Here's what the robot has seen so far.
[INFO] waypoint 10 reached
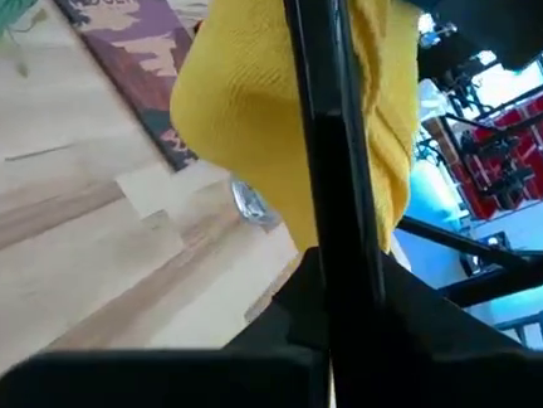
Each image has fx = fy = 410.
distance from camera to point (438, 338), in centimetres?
approx. 6.0 cm
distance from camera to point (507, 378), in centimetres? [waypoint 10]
approx. 4.0 cm
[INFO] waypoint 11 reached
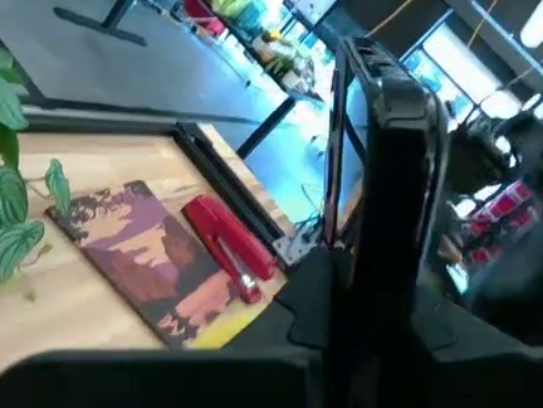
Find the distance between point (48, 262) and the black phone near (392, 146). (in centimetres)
approx. 46.3 cm
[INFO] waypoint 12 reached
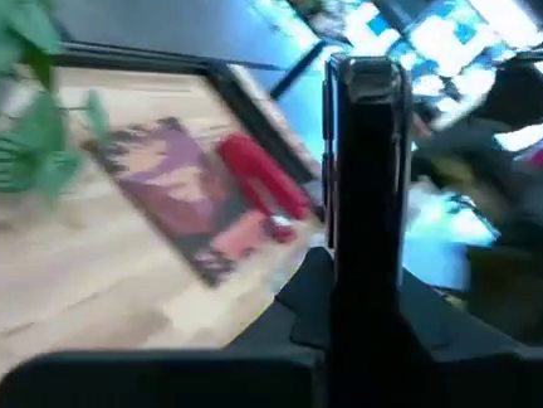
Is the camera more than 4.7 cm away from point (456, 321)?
yes
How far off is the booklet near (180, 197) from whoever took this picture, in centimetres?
approx. 52.8 cm
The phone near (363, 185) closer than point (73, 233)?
yes
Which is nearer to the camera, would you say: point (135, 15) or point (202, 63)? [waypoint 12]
point (202, 63)
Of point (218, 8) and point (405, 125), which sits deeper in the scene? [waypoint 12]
point (218, 8)
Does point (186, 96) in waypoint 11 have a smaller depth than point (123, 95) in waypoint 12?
no
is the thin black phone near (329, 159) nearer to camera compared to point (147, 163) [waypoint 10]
yes
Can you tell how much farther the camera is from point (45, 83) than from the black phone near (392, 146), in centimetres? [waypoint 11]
approx. 224.5 cm
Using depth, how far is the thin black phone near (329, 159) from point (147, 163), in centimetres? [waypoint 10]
approx. 37.2 cm
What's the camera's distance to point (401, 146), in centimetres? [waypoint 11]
approx. 6.0 cm
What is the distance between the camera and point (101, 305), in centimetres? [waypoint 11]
approx. 45.2 cm
